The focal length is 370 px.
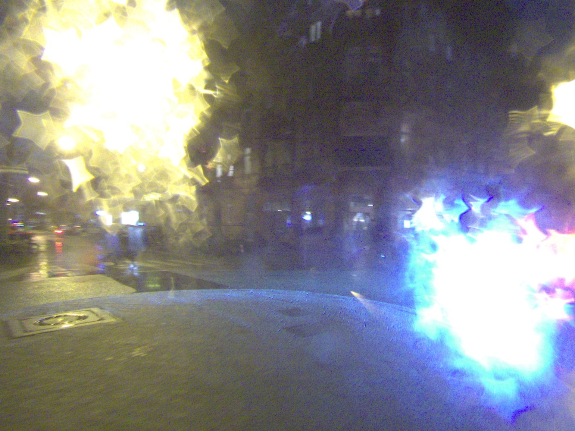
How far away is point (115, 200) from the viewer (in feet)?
192

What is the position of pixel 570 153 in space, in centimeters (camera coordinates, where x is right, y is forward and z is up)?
(2915, 3831, 615)

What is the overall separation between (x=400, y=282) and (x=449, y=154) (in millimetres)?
18956

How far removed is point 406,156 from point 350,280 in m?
13.9

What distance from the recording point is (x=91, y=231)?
135 feet

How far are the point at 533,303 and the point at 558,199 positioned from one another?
130 ft

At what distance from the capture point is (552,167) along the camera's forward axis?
37.4 metres

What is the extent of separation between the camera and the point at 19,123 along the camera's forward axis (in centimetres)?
1483

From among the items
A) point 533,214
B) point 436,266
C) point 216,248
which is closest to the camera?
point 436,266

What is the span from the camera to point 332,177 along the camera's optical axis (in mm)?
20933

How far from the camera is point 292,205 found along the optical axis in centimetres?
2359

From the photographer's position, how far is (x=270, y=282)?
9.30 m

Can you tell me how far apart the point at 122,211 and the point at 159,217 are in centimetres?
1575

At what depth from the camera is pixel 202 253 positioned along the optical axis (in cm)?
1898

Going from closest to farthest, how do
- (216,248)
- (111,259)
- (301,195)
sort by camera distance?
(111,259) < (216,248) < (301,195)

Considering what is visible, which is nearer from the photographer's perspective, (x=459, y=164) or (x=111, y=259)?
(x=111, y=259)

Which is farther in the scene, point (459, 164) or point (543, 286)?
point (459, 164)

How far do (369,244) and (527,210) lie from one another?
76.2 ft

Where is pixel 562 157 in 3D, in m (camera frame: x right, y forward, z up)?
(28.76, 38.82, 5.84)

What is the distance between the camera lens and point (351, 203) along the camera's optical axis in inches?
827

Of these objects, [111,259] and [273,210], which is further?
[273,210]

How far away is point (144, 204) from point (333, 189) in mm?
32796

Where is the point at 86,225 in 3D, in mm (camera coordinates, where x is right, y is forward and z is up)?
(-25172, 45743, -1135)
